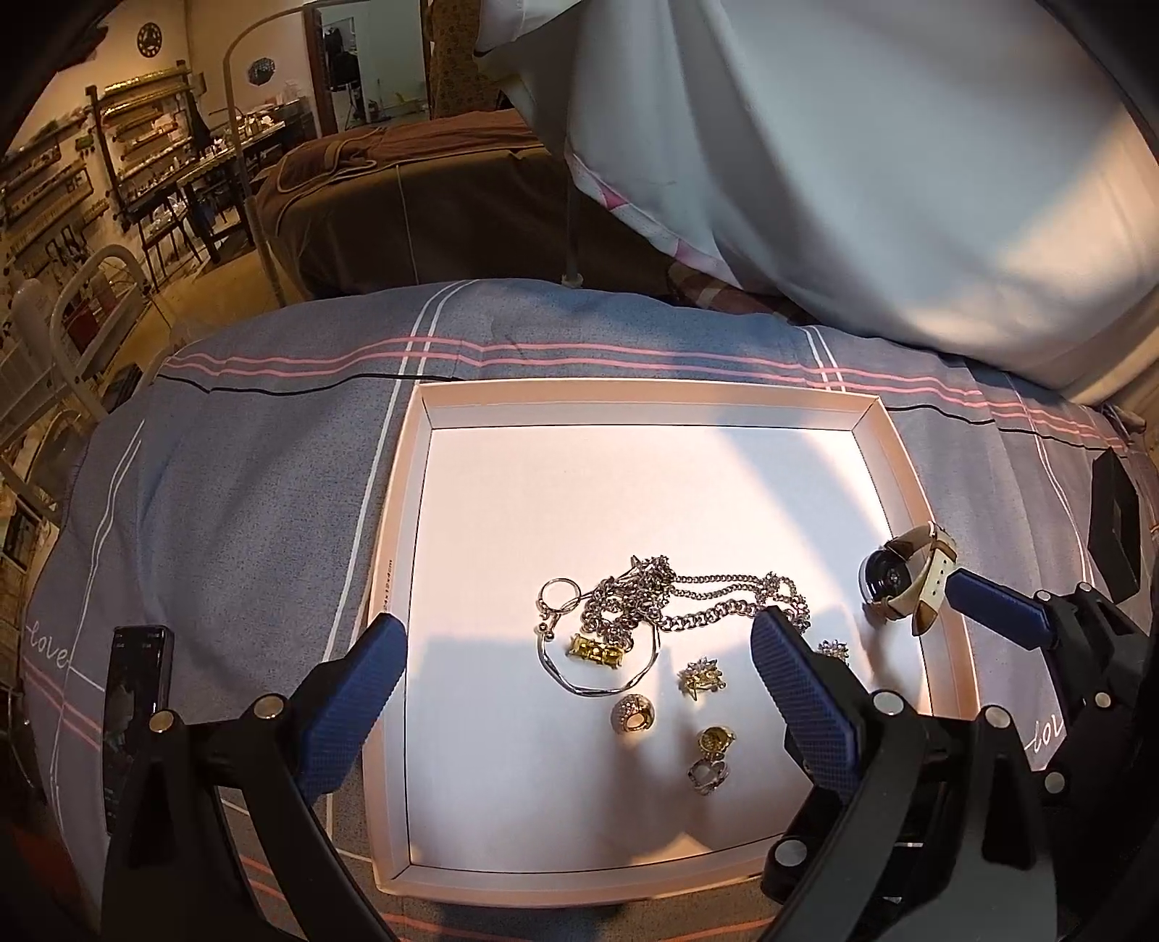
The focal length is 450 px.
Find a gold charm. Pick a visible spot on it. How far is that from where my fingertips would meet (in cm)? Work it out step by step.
Where the fingertips would meet: pixel (578, 603), depth ≈ 13.1 cm
Gold charm: pixel (609, 656), depth ≈ 19.2 cm
Forward = object depth − fingertip depth = 19.2 − 13.1 = 6.1 cm
Right of the fingertips ≈ 1.4 cm
Down from the fingertips ≈ 4.2 cm
Straight-line distance = √(forward² + right² + down²) = √(6.1² + 1.4² + 4.2²) = 7.5 cm
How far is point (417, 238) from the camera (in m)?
0.82
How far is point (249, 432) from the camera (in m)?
0.26
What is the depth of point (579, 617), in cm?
20.4
